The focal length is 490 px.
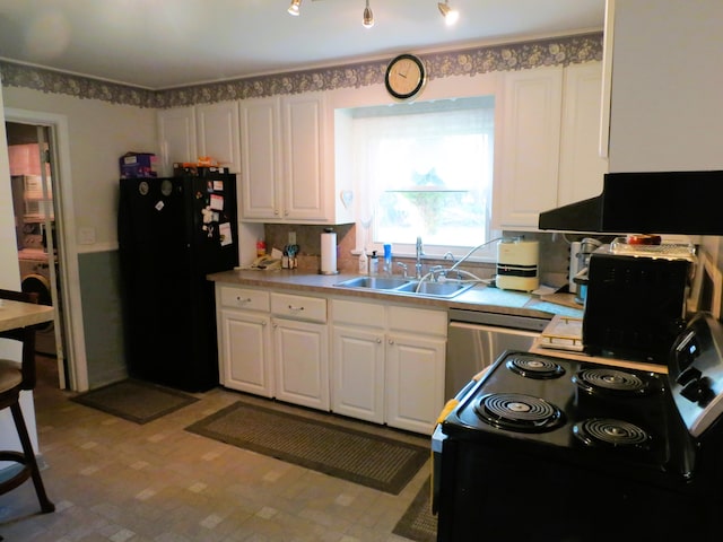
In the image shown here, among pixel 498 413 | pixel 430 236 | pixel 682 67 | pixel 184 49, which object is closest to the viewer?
pixel 682 67

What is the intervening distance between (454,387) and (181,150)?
2844mm

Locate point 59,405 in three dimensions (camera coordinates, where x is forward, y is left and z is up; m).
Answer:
(3.46, 2.12, -0.95)

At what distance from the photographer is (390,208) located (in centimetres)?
365

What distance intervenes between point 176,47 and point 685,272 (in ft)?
9.41

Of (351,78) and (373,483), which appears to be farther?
(351,78)

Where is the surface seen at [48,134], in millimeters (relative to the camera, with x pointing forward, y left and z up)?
(3520, 2239, 972)

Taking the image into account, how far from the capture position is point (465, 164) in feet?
10.9

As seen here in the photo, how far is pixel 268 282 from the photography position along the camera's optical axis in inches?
130

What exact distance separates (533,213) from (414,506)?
1683 mm

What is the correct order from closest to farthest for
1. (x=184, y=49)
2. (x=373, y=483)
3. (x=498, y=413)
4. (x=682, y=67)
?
(x=682, y=67), (x=498, y=413), (x=373, y=483), (x=184, y=49)

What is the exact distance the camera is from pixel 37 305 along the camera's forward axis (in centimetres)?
215

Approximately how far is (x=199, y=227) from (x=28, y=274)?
6.60 ft

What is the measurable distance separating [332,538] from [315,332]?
134 centimetres

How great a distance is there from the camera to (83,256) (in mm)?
3695

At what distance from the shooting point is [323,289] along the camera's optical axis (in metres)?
3.12

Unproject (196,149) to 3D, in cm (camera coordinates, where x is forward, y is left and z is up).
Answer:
(390, 131, 96)

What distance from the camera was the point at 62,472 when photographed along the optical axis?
8.60ft

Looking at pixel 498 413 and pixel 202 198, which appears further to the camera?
pixel 202 198

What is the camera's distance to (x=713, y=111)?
803mm

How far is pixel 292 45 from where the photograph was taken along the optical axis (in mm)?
2902

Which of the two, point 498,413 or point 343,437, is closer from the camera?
point 498,413

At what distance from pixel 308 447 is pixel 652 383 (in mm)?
1972
